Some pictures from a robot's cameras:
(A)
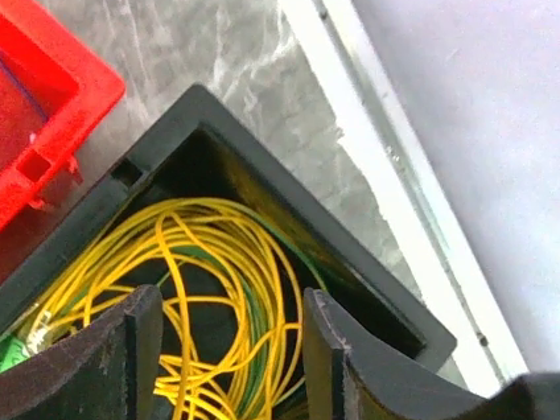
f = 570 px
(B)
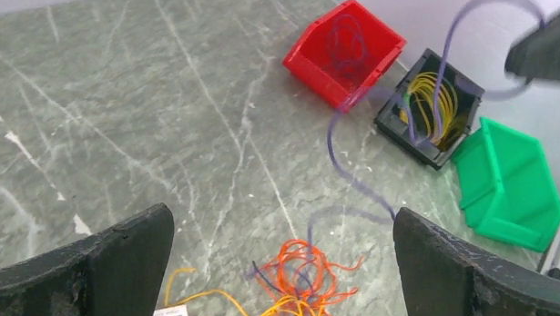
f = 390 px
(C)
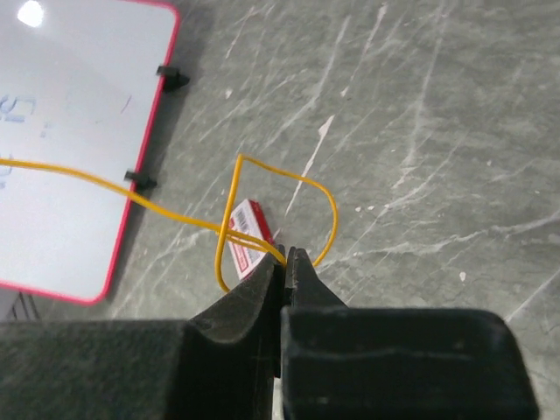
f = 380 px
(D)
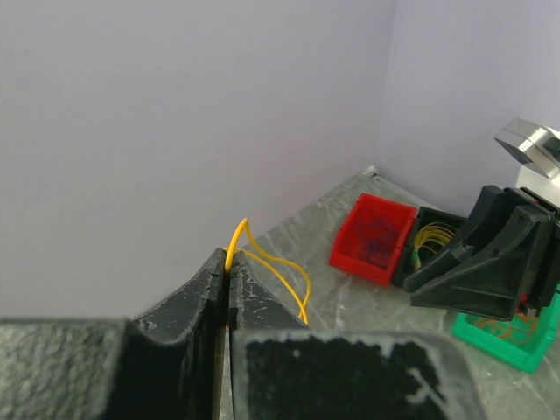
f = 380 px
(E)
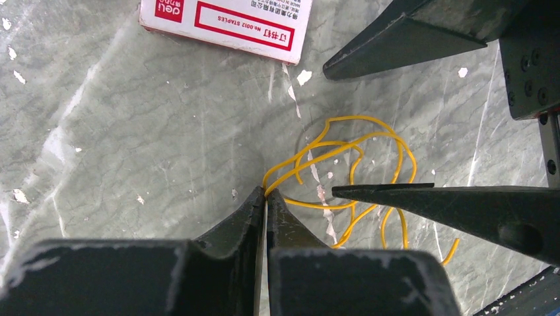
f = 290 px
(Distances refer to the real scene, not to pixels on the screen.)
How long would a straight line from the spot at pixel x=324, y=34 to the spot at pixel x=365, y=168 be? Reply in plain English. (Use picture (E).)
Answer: The straight-line distance between the spot at pixel x=324, y=34 and the spot at pixel x=365, y=168 is 8.4 centimetres.
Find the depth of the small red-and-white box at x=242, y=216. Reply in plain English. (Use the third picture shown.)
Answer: Along the camera's viewing axis, the small red-and-white box at x=242, y=216 is 35.6 centimetres out.
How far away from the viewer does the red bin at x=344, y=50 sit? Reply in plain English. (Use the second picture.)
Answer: Along the camera's viewing axis, the red bin at x=344, y=50 is 65.4 centimetres out.
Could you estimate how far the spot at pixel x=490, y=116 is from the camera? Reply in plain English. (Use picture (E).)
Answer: The spot at pixel x=490, y=116 is at a depth of 20.3 centimetres.
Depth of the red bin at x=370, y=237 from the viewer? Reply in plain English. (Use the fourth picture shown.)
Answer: The red bin at x=370, y=237 appears at a camera distance of 84.4 centimetres.
